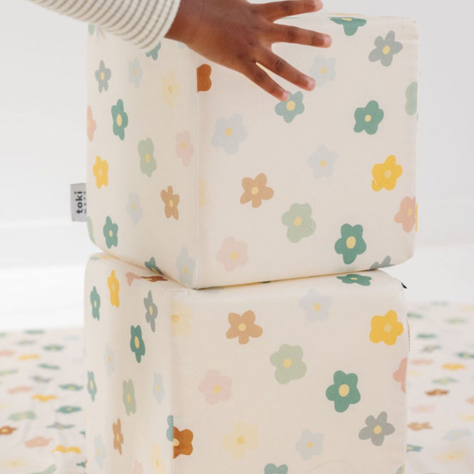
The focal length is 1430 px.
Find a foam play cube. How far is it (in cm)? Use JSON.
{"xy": [256, 156], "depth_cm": 105.4}
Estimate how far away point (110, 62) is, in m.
1.138
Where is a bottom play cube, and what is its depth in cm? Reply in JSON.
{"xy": [245, 402], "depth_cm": 108.9}
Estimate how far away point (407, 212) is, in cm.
111.1
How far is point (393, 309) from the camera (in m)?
1.104
